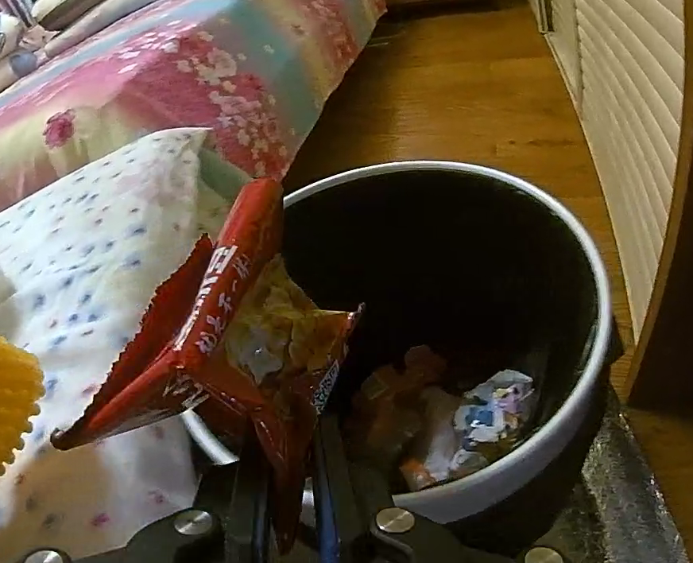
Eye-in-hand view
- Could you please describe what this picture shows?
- Gripper jaws hold an opened red wrapper at the edge of a dark bin with a pale rim and some litter inside, with floral bedding, a spotted white cloth and a wooden floor around it.
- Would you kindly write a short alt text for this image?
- A gripper holds a torn red wrapper over a dark round bin beside a bed.
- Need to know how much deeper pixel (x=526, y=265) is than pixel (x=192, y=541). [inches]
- 7.4 in.
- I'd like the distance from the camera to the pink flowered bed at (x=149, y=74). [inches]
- 26.7 in.
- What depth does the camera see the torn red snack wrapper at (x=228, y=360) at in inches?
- 3.8 in.
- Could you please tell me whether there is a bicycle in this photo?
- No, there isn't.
